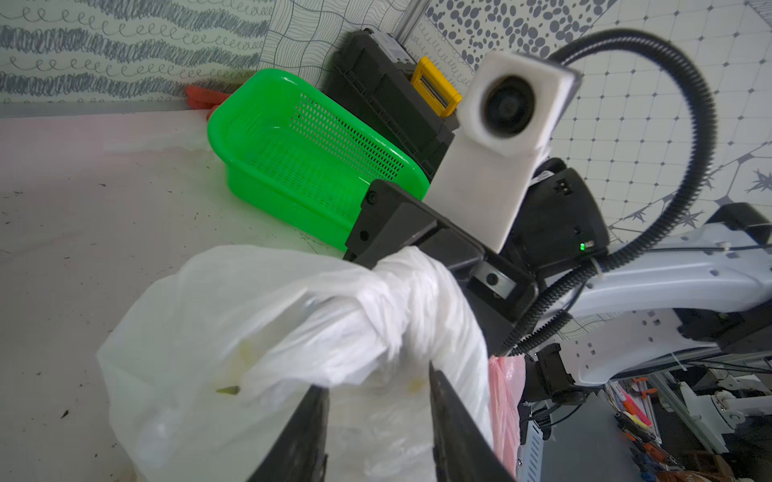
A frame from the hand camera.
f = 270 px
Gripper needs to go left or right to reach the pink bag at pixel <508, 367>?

Right

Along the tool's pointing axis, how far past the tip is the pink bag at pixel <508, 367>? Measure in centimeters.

Roughly 12.7 cm

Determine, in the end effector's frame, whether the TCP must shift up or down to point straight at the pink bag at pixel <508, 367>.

Down

